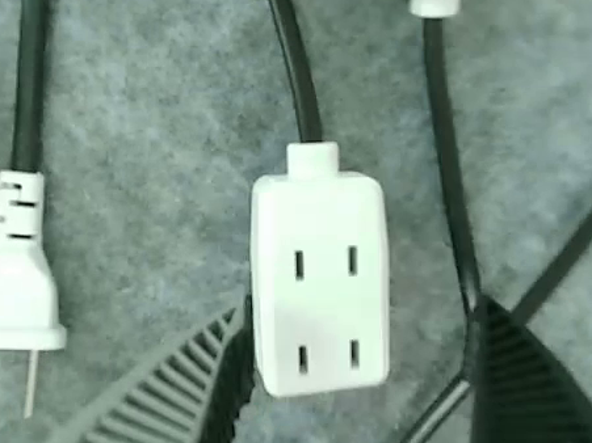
Width of the white two-socket outlet block please. Reply in plain English.
Roughly 0.032 meters.
How long is the white two-socket outlet block physically? Reply in plain English.
Roughly 0.057 meters at its longest.
How far is the white two-socket outlet block at pixel (319,286) to the loose white plug at pixel (8,299)? Reply in plain English.
approx 0.067 meters
